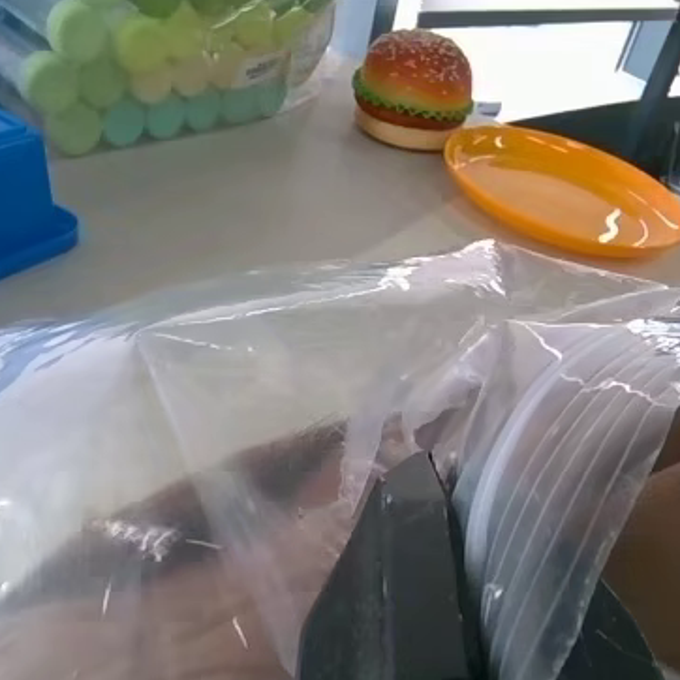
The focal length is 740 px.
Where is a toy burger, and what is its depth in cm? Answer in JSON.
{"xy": [412, 85], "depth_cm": 55.5}
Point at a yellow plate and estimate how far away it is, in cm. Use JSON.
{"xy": [551, 186], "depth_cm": 57.2}
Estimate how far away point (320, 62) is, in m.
0.581
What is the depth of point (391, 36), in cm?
57.0
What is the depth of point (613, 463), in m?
0.072
